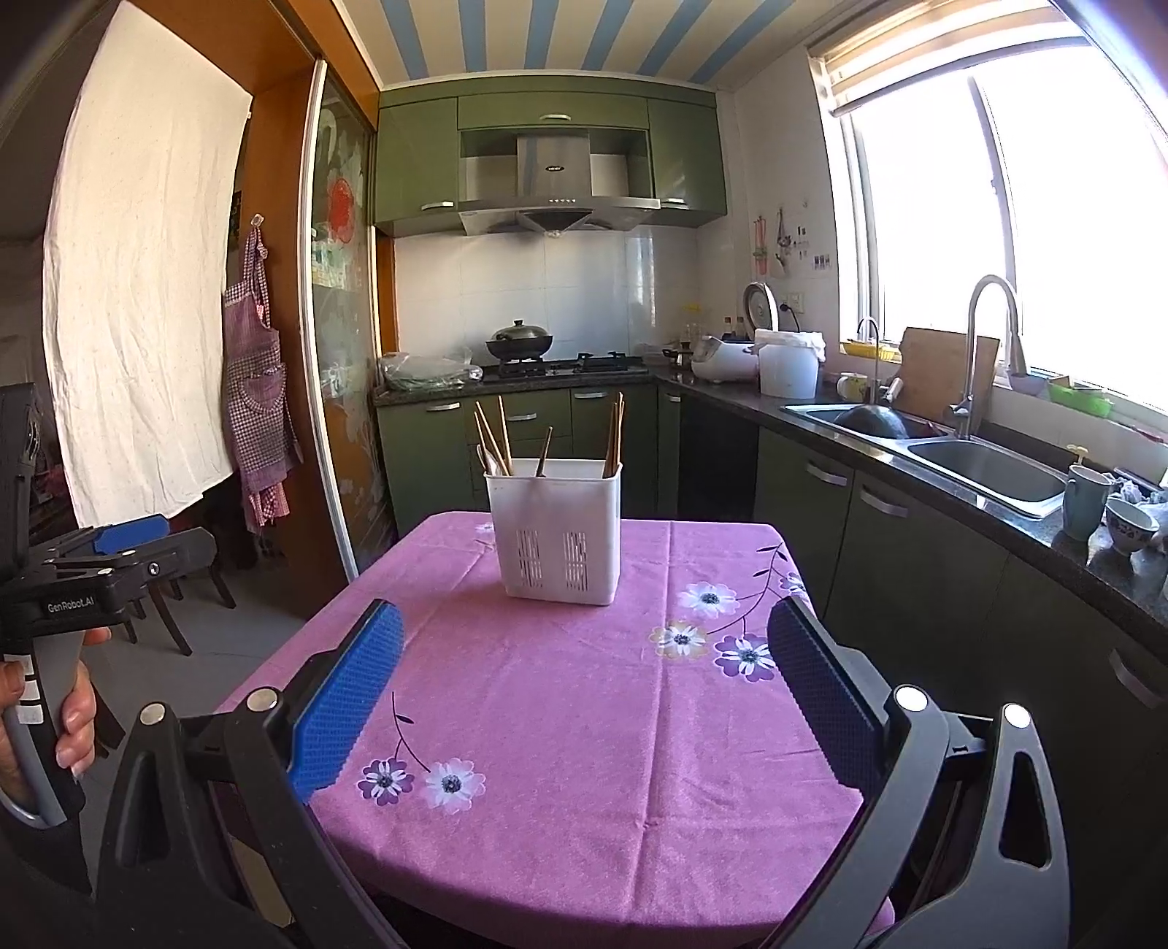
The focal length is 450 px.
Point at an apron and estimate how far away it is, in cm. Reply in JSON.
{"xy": [261, 436], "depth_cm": 118.4}
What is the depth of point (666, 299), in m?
2.404
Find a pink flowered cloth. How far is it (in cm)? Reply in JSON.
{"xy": [557, 772], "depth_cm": 29.0}
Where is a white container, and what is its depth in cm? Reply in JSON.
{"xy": [557, 525], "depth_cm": 47.2}
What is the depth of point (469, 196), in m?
2.019
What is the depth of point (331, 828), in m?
0.217
